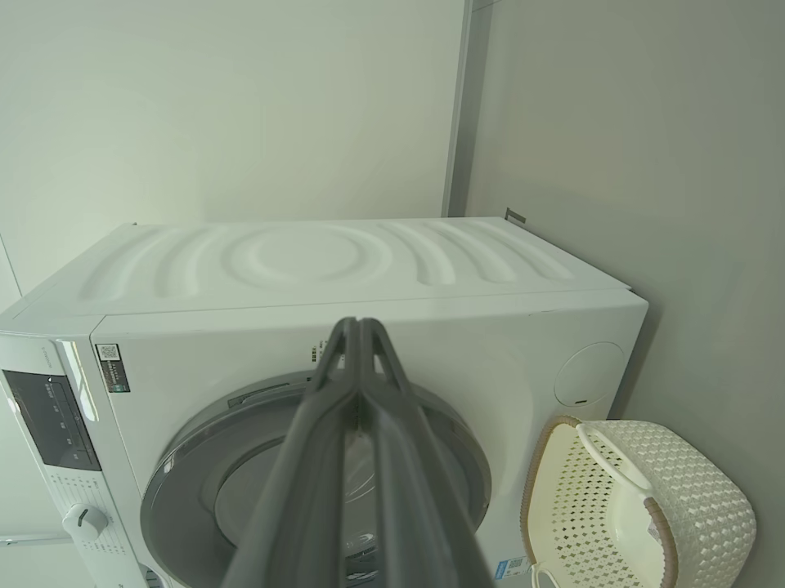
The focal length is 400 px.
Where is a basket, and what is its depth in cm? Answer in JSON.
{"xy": [634, 488], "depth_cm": 41.8}
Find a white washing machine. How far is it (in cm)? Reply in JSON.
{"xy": [158, 348], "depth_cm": 43.2}
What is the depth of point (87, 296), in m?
0.485
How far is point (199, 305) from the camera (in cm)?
47.4
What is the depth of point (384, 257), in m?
0.626
